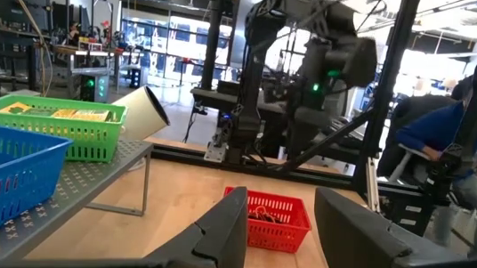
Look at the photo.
approach-axis distance from the jaw tips to the red basket @ [272, 236] = 30.1 centimetres
the green basket @ [94, 134] side relative to gripper (left/right) = Left
gripper-frame vertical shift to the red basket @ [272, 236] = 24.7 centimetres down
the green basket @ [94, 134] approach depth from the gripper tips = 24.0 centimetres
